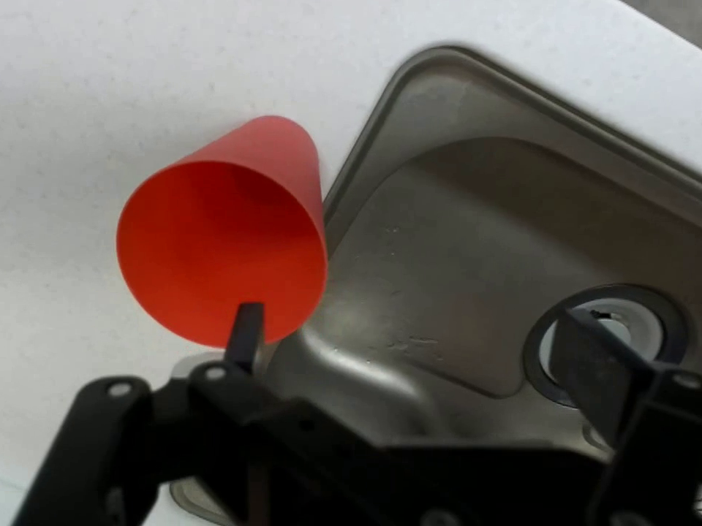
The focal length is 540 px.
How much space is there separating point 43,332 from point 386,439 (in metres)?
0.394

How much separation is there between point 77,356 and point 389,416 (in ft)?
1.243

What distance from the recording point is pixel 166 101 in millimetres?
336

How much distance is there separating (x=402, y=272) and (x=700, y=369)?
1.295 ft

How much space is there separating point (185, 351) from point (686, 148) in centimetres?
38.1

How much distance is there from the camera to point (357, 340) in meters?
0.656

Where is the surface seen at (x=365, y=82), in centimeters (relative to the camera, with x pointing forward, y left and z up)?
(33.2, -0.9, 11.1)

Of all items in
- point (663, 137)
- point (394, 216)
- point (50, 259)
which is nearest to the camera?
point (663, 137)

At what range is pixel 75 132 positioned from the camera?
346mm

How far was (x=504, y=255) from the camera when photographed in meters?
0.604

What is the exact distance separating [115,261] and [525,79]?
30.8 cm

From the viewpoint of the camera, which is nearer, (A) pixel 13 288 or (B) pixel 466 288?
(A) pixel 13 288

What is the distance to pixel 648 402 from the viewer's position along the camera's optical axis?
0.344 ft

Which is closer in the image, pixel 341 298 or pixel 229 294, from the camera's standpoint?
pixel 229 294

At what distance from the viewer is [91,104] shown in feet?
1.108

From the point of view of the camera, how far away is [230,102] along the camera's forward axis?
0.337m

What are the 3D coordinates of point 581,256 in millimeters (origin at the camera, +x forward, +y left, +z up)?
(604, -249, 8)

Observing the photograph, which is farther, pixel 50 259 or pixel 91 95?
pixel 50 259

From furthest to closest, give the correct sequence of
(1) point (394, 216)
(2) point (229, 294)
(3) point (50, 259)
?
(1) point (394, 216)
(3) point (50, 259)
(2) point (229, 294)

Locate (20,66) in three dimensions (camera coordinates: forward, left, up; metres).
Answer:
(0.327, 0.210, 0.125)

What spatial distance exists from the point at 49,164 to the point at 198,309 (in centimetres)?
19.1

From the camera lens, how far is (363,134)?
353mm

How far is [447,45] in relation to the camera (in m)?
0.324
